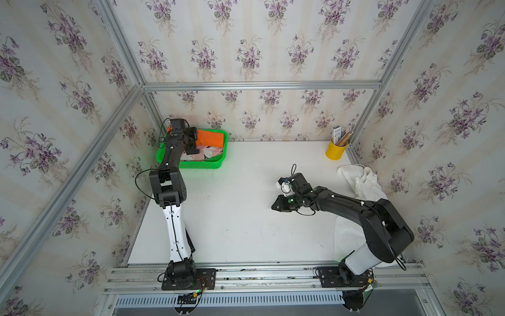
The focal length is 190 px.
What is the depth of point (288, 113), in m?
1.139
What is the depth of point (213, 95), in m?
1.047
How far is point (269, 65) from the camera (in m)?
0.916
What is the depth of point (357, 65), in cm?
92.0
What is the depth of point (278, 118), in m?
1.159
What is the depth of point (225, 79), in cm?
97.5
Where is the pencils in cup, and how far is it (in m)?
(340, 136), 1.092 m
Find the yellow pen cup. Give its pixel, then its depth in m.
(334, 152), 1.119 m
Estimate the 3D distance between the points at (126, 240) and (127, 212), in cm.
12.1
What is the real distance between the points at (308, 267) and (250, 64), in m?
0.937
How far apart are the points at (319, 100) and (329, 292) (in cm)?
90.4
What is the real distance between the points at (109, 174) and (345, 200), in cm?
87.6
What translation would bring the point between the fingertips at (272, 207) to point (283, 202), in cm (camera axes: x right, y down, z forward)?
3.6, -4.2, -9.1
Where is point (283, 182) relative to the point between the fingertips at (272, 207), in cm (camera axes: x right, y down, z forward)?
4.3, -12.0, -4.3
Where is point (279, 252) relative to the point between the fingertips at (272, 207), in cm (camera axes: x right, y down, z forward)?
2.3, 18.0, -6.0
